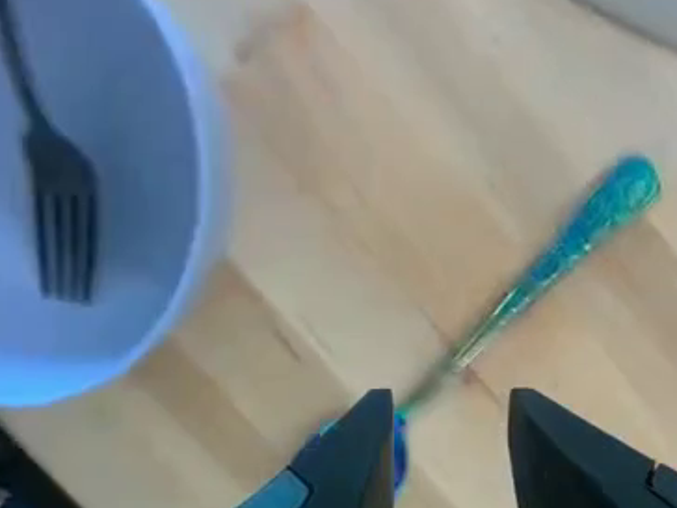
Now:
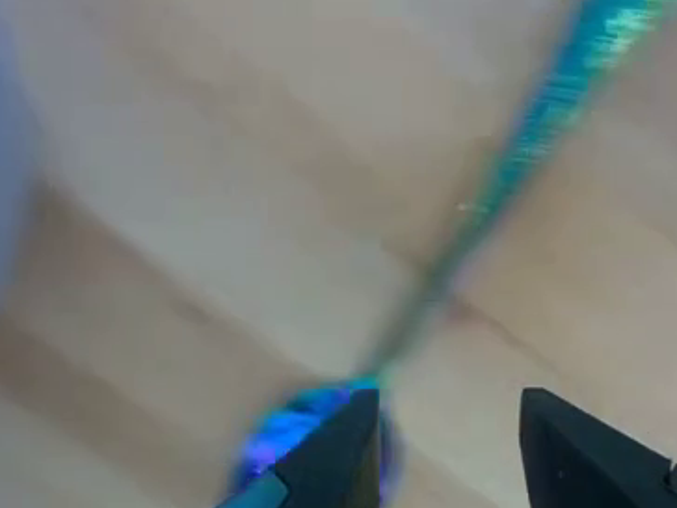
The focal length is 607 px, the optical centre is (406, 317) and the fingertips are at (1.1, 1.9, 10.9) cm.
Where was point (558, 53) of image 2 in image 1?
[567, 226]
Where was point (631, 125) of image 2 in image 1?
[604, 280]
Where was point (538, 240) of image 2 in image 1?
[530, 342]
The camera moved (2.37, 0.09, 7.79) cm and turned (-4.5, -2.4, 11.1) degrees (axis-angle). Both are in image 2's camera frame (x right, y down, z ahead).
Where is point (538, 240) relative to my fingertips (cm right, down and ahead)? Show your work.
Match in image 1: (530, 342)
Lens distortion: small
With the camera's turn undone = (530, 342) rotated by (4.5, 2.4, -11.1) degrees = (555, 268)
Parallax in y = 268 − 240 = 28 px
Pixels from centre = 268 − 317 = -49 px
Depth = (focal length × move down − pixels from centre × move ahead) ÷ parallax = (607 × 0.09 − (-49) × 7.79) ÷ 28 = (54.63 − (-381.71)) ÷ 28 = 436.34 ÷ 28 = 15.6 cm
Right of the camera = (x − centre x) × depth ÷ focal length = (538 − 406) × 15.6 ÷ 607 = 3.4 cm
Down from the camera = (y − centre y) × depth ÷ focal length = (240 − 317) × 15.6 ÷ 607 = -2.0 cm
From the fingertips = (right, down, depth) − fingertips = (3.4, -2.0, 15.6) − (1.1, 1.9, 10.9) = (2.3, -3.9, 4.7) cm
Would the fingertips close on that exact spot? no
